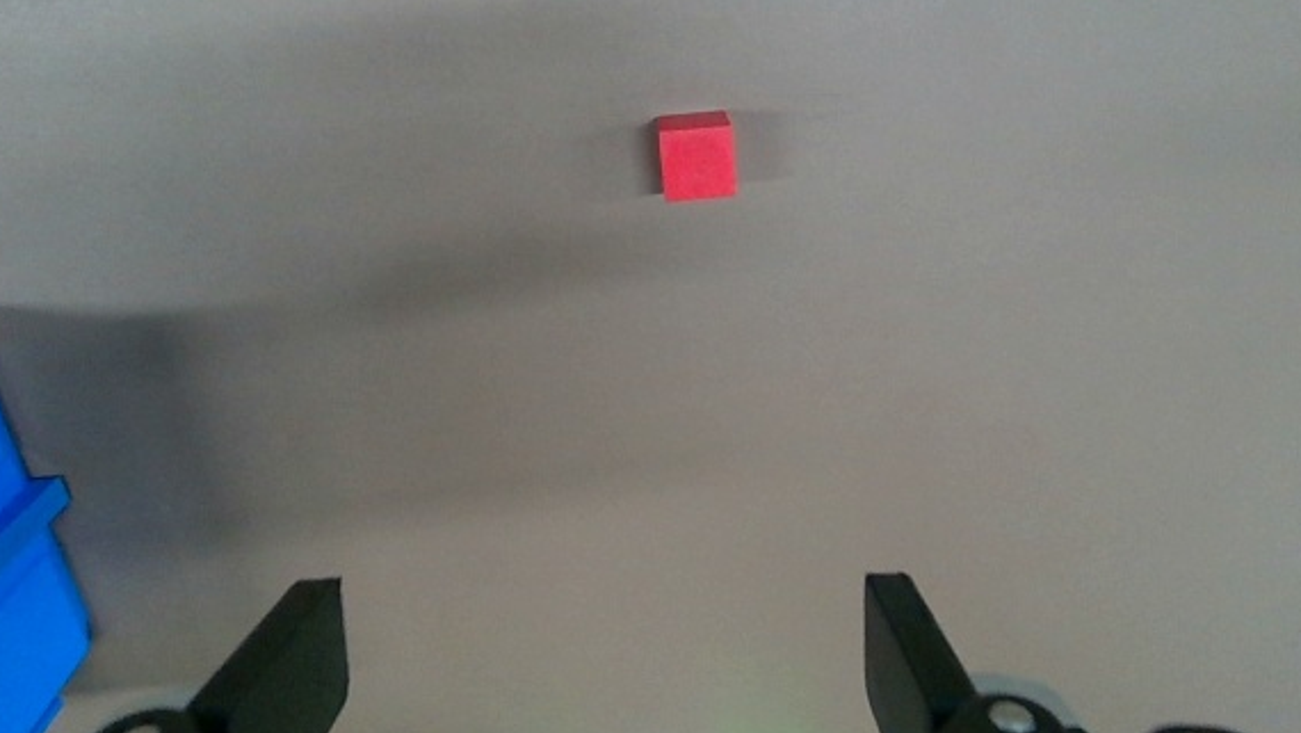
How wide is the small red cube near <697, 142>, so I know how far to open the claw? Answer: 0.035 metres
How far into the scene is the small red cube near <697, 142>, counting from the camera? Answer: 0.422 metres
